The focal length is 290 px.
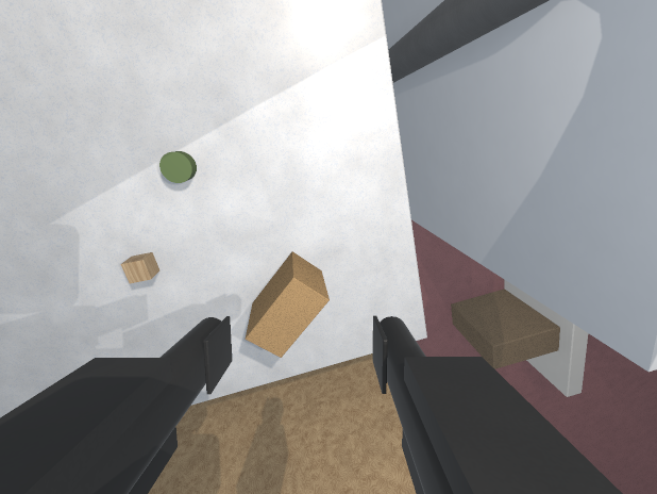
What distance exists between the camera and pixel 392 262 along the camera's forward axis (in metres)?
0.456

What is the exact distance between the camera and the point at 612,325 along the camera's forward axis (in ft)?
1.368

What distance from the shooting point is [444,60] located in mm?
640

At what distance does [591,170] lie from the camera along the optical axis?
1.277ft

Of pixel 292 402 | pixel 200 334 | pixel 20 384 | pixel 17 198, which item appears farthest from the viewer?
pixel 292 402

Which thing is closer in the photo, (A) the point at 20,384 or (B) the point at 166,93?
(B) the point at 166,93

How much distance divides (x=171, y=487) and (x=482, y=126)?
0.881m

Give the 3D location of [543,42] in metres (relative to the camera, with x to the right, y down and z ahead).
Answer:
(0.294, -0.279, 0.407)

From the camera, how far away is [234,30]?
0.331 meters

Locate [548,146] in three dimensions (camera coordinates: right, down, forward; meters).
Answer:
(0.327, -0.150, 0.444)

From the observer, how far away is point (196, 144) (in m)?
0.364

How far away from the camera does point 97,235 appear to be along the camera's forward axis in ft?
1.262

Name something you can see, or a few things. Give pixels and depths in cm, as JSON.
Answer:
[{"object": "box", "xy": [286, 306], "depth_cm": 35.6}, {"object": "cylinder", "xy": [178, 166], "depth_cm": 35.1}, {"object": "block", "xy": [140, 267], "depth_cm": 37.8}]

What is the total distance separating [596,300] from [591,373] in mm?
2126

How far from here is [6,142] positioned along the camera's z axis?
1.105 ft

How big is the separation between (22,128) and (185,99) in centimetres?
18.5

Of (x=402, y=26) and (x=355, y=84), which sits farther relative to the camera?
(x=402, y=26)

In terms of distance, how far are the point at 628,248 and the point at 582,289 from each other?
0.341 ft
